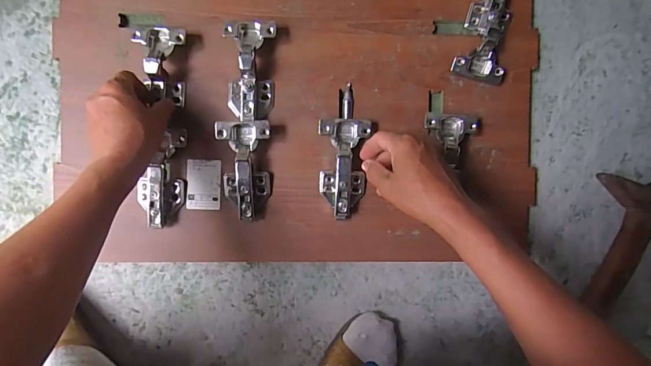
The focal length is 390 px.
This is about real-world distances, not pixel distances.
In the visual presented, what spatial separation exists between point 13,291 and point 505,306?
34.0 cm

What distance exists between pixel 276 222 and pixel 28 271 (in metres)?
0.26

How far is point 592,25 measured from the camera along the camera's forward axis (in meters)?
0.49

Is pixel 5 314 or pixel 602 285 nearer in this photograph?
pixel 5 314

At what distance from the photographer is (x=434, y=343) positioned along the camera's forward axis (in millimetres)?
507

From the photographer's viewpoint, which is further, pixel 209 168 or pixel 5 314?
pixel 209 168

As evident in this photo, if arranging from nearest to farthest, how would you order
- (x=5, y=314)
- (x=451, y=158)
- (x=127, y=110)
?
(x=5, y=314)
(x=127, y=110)
(x=451, y=158)

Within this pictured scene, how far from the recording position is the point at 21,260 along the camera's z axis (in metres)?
0.26

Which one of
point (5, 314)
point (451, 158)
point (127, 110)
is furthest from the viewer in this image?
point (451, 158)

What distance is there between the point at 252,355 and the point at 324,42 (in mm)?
399

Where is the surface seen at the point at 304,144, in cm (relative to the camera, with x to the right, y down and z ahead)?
(-2.5, -4.6, 46.8)

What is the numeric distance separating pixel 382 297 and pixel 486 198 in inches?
7.06

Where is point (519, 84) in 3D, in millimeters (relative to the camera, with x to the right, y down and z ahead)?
(232, -118, 470)

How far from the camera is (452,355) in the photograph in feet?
1.67

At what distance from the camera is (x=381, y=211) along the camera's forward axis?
18.76 inches

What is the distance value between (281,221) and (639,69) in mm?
482

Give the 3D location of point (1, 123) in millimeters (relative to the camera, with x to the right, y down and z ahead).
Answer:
(-388, -72, 470)

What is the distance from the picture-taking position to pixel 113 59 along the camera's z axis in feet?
1.51

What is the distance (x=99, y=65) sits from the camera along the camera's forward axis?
459mm

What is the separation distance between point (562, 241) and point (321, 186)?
0.32 metres

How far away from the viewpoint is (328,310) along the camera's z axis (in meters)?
0.50

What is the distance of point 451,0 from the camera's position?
0.47m
